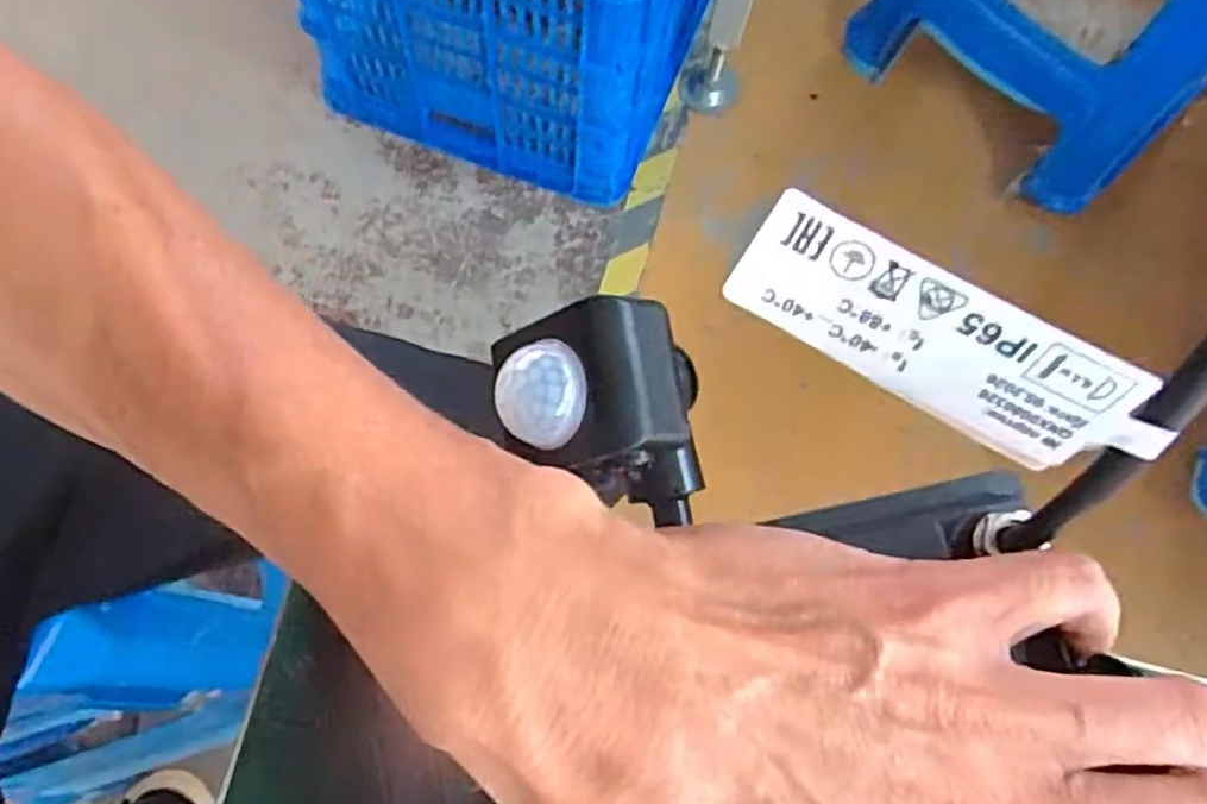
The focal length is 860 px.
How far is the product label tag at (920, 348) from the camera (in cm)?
15.5
